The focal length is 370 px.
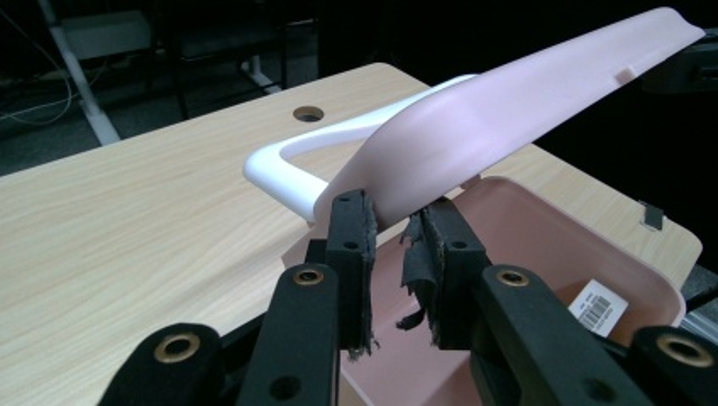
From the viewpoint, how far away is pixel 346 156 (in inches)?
20.54

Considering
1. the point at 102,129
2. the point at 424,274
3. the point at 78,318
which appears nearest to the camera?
the point at 424,274

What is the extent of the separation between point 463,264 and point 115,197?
18.33 inches

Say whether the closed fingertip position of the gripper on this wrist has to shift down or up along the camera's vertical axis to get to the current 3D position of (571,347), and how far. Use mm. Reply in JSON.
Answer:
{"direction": "down", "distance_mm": 19}

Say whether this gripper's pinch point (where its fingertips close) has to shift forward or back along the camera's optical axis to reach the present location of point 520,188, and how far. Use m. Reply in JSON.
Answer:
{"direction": "forward", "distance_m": 0.197}

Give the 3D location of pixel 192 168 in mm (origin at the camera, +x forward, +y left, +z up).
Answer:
(475, 216, 45)

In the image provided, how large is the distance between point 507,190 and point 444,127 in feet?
0.839

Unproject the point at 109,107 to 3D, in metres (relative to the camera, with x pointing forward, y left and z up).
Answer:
(1.619, 1.109, 0.426)

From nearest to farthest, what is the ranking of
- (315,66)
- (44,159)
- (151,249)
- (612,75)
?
(612,75) < (151,249) < (44,159) < (315,66)

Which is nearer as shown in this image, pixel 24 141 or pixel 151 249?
pixel 151 249

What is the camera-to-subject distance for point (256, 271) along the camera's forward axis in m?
0.373

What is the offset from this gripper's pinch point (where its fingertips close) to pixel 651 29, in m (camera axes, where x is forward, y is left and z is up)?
(0.058, -0.126, 0.083)

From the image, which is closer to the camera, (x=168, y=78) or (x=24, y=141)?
(x=24, y=141)

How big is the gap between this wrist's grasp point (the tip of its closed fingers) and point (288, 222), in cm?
32.8

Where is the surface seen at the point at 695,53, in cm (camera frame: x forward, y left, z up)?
(18.6, -17.1, 7.7)

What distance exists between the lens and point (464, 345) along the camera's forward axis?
80 millimetres

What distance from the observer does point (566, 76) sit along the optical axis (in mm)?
106

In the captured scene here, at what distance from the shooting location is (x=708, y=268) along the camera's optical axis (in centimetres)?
103.2

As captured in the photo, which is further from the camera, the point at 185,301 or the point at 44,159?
the point at 44,159

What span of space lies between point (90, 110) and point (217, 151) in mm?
1382

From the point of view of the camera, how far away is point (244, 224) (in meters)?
0.416

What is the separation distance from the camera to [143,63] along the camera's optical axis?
1836 mm

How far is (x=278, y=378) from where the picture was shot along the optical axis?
48 mm

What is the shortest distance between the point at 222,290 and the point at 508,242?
0.274 meters

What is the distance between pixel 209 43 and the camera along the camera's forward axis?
1.233 metres

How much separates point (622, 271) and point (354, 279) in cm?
28.0

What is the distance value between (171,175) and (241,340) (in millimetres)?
454
